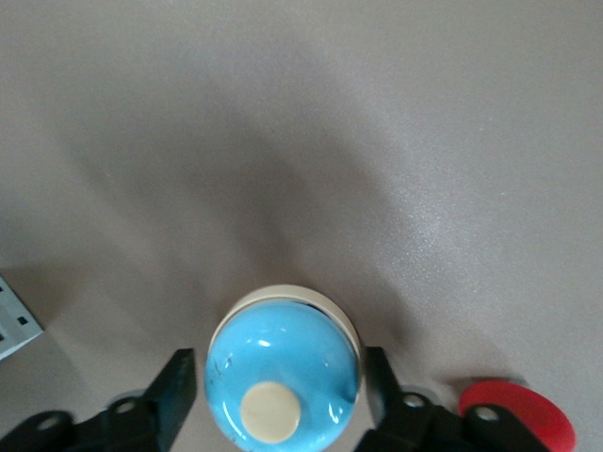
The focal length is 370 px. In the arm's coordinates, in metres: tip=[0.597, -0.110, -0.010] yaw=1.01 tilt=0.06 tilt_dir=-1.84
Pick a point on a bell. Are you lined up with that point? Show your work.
Bell: at (283, 363)
Where the gripper would land: (279, 360)
Error right in the picture ~ 0.006 m
Error up in the picture ~ 0.020 m
Picture right, in the arm's axes = (cos(yaw), sin(yaw)) = (cos(1.01), sin(1.01)) = (0.532, 0.847)
Picture up, in the arm's axes = (-sin(yaw), cos(yaw)) = (-0.847, 0.532)
Move = error right * picture right + error up * picture up = 0.006 * (0.532, 0.847) + 0.020 * (-0.847, 0.532) = (-0.014, 0.016) m
Target = tip + move = (0.597, -0.110) + (-0.014, 0.016) = (0.583, -0.094) m
Distance to move = sqrt((-0.014)**2 + 0.016**2) = 0.021 m
Lined up (within 0.02 m)? 0.021 >= 0.02, so no
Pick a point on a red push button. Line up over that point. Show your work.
Red push button: at (535, 411)
Where the gripper would land: (279, 360)
Error right in the picture ~ 0.097 m
Error up in the picture ~ -0.005 m
Picture right, in the arm's axes = (cos(yaw), sin(yaw)) = (cos(1.01), sin(1.01)) = (0.532, 0.847)
Picture up, in the arm's axes = (-sin(yaw), cos(yaw)) = (-0.847, 0.532)
Move = error right * picture right + error up * picture up = 0.097 * (0.532, 0.847) + (-0.005) * (-0.847, 0.532) = (0.056, 0.079) m
Target = tip + move = (0.597, -0.110) + (0.056, 0.079) = (0.653, -0.031) m
Distance to move = sqrt(0.056**2 + 0.079**2) = 0.097 m
Lined up to begin with (within 0.02 m)? 0.097 >= 0.02, so no
